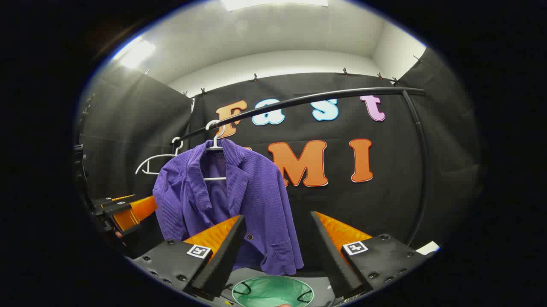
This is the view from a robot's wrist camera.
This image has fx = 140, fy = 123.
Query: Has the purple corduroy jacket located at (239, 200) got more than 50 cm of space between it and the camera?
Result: no
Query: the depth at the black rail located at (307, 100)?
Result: roughly 26.4 cm
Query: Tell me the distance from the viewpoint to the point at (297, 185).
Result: roughly 87.1 cm
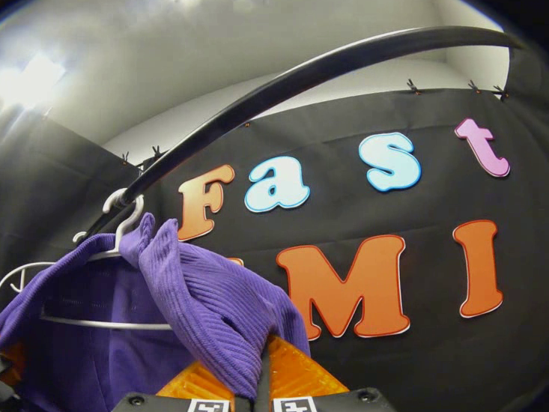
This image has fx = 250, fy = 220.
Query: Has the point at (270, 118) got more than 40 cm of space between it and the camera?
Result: yes
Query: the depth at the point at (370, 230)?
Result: roughly 67.7 cm
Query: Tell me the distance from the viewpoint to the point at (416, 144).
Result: roughly 73.3 cm
